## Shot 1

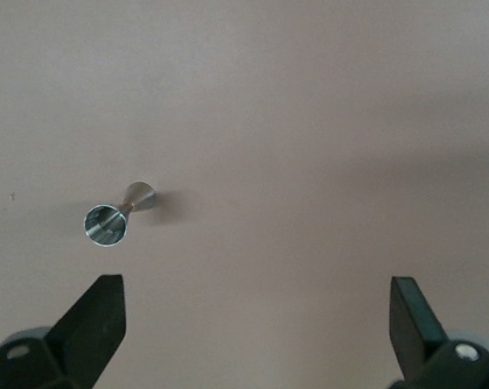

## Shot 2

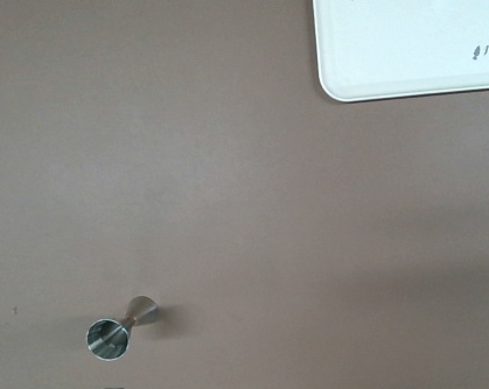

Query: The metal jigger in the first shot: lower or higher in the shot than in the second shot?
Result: Higher
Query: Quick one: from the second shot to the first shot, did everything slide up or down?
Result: Up
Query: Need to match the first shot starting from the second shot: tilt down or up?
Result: Down
